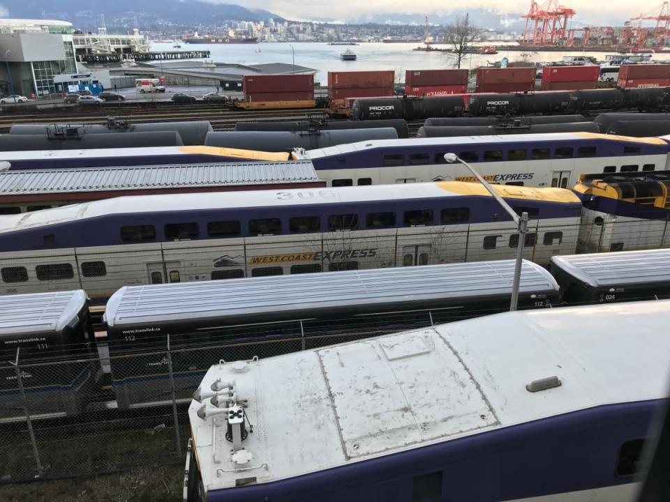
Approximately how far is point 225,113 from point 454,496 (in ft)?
172

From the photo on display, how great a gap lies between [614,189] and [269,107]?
44028 mm

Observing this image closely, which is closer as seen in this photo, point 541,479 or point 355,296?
point 541,479

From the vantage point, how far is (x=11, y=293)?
16.0 meters

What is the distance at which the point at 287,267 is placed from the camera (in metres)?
17.4

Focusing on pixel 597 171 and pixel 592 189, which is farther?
pixel 597 171

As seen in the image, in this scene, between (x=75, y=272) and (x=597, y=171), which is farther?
(x=597, y=171)

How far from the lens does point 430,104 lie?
1845 inches

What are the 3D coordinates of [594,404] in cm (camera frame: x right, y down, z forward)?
(340, 201, 673)

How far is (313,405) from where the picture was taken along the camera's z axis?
7.41m

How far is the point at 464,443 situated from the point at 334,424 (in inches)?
67.6

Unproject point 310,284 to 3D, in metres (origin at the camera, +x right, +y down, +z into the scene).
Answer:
(-0.61, 0.86, 13.07)

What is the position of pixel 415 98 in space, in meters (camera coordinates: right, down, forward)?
(7.27, -13.76, 46.34)

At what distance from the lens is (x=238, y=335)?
464 inches

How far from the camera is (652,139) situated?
98.0ft

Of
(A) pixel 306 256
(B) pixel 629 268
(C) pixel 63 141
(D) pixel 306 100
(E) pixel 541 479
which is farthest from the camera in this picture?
(D) pixel 306 100

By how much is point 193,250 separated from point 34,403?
667cm

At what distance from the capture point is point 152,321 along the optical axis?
11477 mm

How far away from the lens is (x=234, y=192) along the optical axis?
18.7 m

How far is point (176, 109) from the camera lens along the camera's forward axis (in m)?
57.3

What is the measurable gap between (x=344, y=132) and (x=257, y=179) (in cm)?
960

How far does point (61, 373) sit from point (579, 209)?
17433 mm

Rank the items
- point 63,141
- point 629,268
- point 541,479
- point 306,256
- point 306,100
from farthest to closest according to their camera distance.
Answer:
1. point 306,100
2. point 63,141
3. point 306,256
4. point 629,268
5. point 541,479
